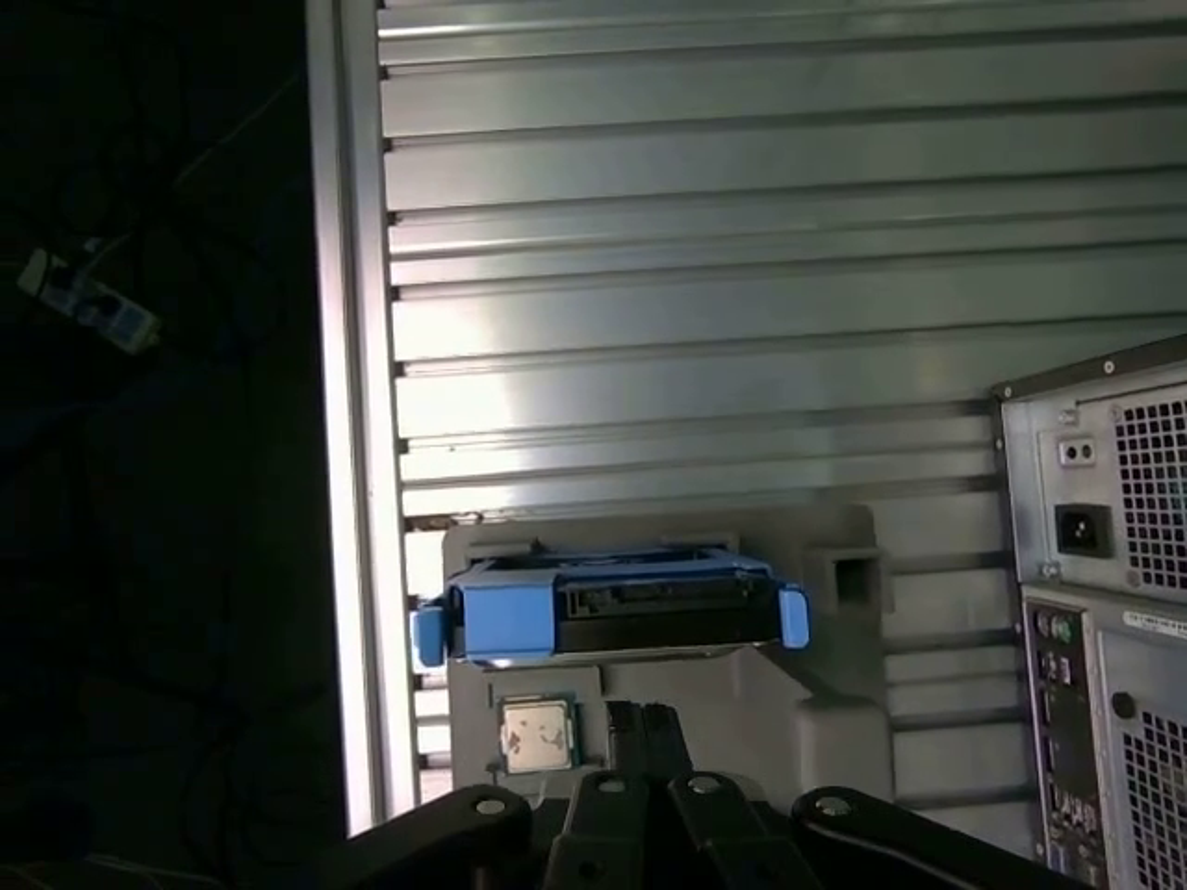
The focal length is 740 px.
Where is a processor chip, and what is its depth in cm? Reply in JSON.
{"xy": [538, 742], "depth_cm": 34.7}
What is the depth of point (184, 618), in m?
1.17
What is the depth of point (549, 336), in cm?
37.9
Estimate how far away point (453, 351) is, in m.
0.38
